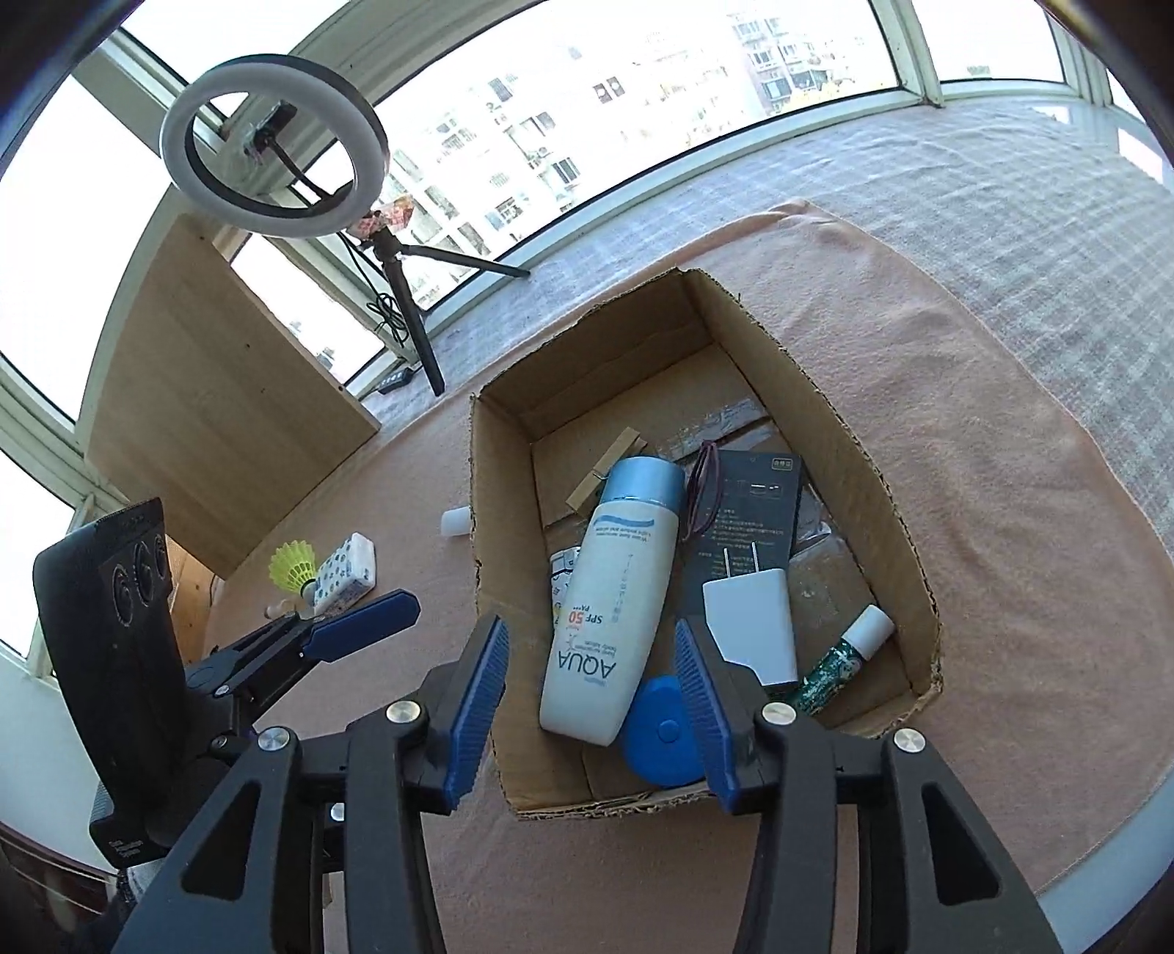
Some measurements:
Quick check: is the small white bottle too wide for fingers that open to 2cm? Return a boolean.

true

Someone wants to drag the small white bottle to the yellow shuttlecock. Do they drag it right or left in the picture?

left

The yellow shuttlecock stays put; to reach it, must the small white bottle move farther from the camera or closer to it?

farther

